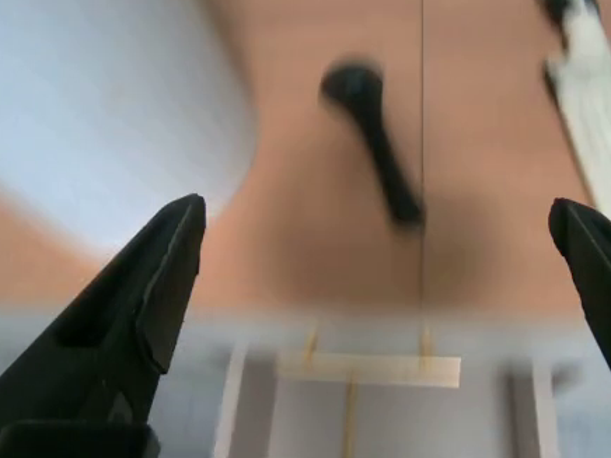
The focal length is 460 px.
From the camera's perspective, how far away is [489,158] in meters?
0.285

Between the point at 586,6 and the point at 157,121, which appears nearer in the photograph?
the point at 157,121

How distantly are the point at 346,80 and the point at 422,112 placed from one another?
59mm

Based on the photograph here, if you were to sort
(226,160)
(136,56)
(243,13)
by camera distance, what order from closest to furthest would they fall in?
(136,56), (226,160), (243,13)

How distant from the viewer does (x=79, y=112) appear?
0.665 ft

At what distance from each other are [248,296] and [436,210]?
123mm

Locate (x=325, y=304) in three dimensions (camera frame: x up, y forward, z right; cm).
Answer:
(-4.3, 25.7, 1.2)

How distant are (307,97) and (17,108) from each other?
0.202 metres

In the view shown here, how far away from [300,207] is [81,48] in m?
0.150

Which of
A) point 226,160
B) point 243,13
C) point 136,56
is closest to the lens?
point 136,56

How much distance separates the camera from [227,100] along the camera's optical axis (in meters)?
0.284

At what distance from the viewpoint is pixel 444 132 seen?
0.305m

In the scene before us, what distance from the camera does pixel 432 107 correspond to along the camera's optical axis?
32.1cm

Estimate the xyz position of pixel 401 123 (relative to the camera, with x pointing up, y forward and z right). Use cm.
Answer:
(7.4, 31.8, 6.8)

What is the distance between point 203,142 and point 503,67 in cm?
22.5

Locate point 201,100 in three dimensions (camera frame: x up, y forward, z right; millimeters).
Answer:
(71, 254, -57)

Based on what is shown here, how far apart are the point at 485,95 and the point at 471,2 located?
118 mm

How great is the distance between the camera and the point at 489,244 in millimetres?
254

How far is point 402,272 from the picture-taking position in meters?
0.257

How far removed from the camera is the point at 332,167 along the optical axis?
30.6 cm

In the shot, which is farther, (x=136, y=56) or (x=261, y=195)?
(x=261, y=195)

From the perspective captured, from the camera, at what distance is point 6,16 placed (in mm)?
159

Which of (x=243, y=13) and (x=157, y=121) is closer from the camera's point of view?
(x=157, y=121)
